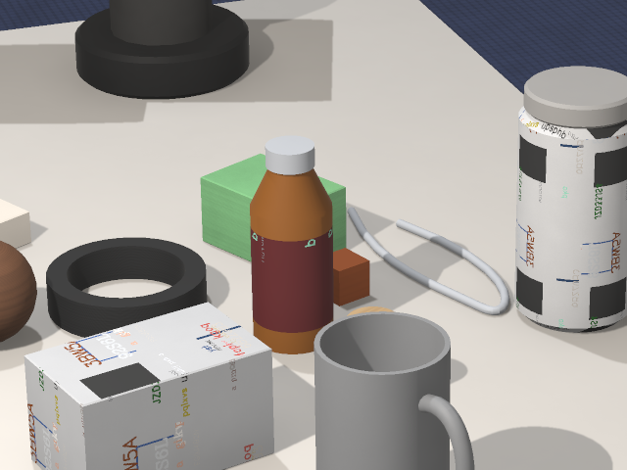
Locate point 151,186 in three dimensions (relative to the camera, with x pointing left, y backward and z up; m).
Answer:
(0.115, -1.791, 0.034)

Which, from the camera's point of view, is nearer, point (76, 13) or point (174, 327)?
point (174, 327)

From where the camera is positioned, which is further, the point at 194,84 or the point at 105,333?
the point at 194,84

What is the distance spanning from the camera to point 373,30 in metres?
2.069

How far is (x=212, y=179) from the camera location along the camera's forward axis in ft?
5.516

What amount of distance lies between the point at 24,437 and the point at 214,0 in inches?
132.46

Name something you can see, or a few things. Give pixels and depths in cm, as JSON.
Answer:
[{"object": "box", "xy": [153, 397], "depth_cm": 138.5}]

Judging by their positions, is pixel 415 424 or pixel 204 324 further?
pixel 204 324

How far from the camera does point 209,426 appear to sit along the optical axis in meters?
1.414

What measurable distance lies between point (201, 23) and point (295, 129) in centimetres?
13.6

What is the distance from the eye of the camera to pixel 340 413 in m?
1.318

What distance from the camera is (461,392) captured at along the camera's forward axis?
1.510 meters

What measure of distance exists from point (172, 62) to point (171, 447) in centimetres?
57.7

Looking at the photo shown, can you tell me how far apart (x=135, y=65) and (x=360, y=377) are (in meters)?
0.675

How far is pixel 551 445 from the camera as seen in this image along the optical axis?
1.452 metres

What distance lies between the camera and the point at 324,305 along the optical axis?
5.097 ft

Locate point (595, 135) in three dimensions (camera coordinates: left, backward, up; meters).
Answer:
(-0.169, -1.517, 0.060)

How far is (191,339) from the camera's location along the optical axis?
4.688ft
